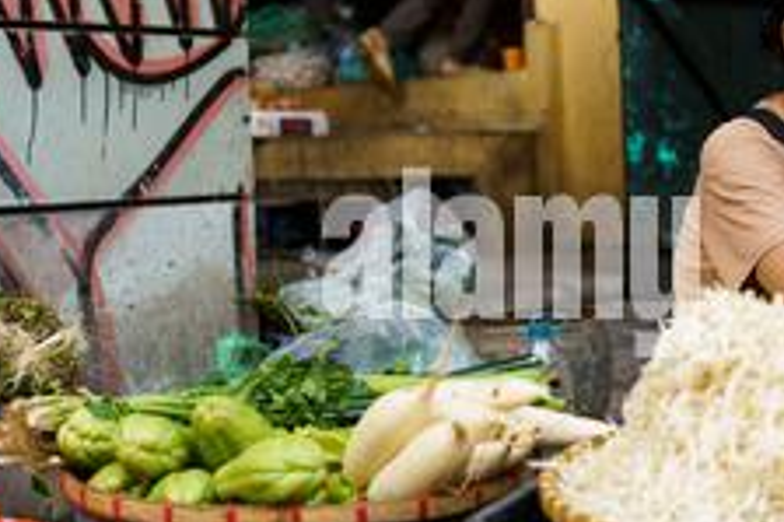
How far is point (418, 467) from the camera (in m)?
3.264
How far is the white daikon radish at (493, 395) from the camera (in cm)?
372.9
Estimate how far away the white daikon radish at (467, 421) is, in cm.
340.2
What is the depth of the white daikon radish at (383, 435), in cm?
338.3
